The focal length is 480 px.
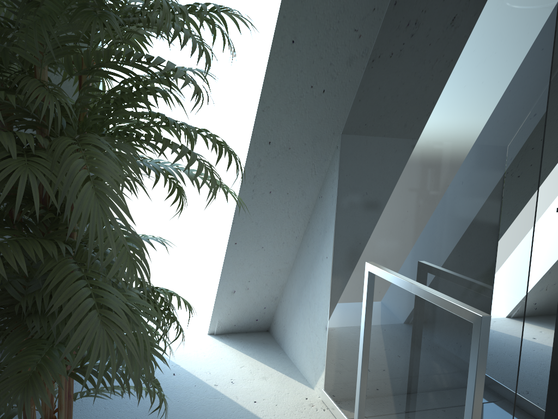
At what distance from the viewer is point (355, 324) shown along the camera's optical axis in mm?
2168

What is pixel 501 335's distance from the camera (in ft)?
4.35

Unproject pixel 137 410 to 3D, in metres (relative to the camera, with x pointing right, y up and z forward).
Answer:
(-0.68, -0.96, 2.31)

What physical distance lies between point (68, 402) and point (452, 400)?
114cm

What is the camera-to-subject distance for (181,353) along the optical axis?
2988mm

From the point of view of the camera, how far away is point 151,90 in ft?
3.88

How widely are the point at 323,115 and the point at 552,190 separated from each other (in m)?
1.19

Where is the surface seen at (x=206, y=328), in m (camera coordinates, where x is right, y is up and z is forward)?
(-0.51, -0.83, 3.38)

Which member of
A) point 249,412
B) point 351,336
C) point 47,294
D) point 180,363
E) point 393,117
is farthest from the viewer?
point 180,363

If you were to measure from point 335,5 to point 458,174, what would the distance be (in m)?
0.87

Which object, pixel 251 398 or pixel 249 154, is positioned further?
pixel 251 398

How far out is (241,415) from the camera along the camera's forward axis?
2.31m

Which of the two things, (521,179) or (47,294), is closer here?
(47,294)

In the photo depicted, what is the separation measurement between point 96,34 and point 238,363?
2.16m

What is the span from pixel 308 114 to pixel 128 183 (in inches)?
54.4

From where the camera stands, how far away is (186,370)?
276 centimetres

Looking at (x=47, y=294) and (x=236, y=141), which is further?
(x=236, y=141)

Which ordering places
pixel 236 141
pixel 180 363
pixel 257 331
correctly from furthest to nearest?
1. pixel 257 331
2. pixel 180 363
3. pixel 236 141

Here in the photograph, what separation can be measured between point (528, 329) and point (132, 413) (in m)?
2.02

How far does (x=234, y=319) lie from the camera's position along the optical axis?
10.7 ft

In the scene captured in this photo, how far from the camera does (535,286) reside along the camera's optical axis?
246 centimetres

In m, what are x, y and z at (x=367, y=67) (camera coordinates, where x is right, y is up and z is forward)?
(0.39, 0.62, 2.10)

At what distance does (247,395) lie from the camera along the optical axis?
251cm
